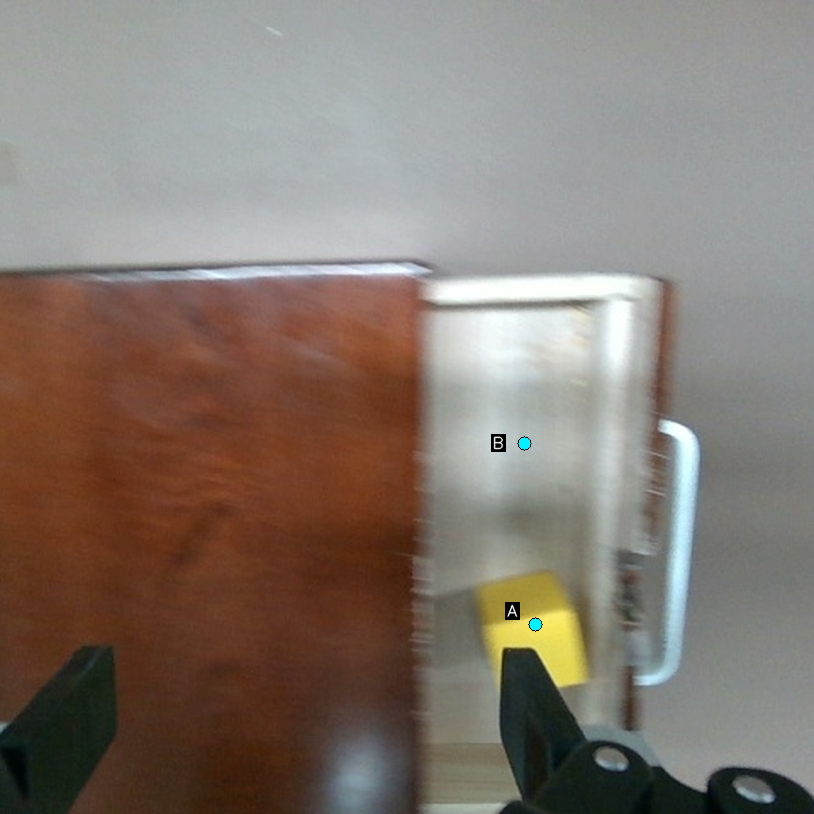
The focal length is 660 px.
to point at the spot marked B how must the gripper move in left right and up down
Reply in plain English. To line the gripper up with the spot marked B, it should move 13.4 cm right and 1.5 cm up.
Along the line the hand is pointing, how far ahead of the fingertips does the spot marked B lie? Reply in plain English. The forward distance from the fingertips along the gripper's axis to the spot marked B is 30.8 cm.
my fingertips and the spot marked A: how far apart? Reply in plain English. From the fingertips, the distance to the spot marked A comes to 26.0 cm.
